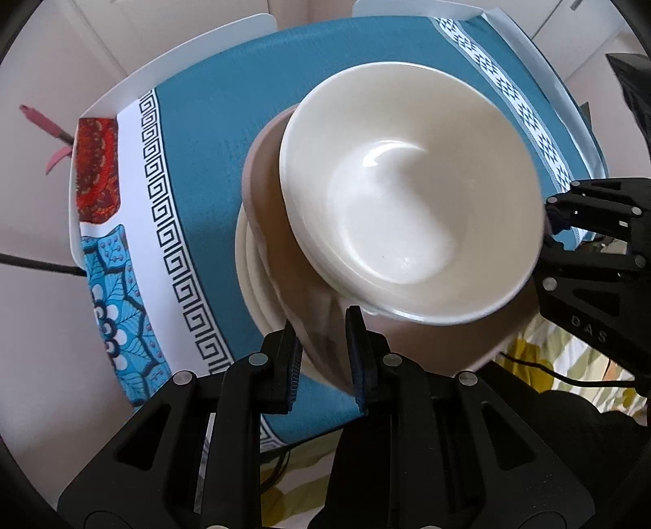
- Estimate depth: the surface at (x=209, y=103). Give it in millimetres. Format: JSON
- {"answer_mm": 200}
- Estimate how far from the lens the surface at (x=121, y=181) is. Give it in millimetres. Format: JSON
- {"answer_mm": 193}
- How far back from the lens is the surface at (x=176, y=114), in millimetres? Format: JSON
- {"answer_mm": 200}
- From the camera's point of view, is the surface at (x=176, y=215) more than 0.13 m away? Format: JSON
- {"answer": true}
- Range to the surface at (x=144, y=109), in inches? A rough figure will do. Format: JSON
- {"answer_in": 8}
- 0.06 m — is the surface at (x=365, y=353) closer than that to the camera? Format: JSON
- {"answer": false}
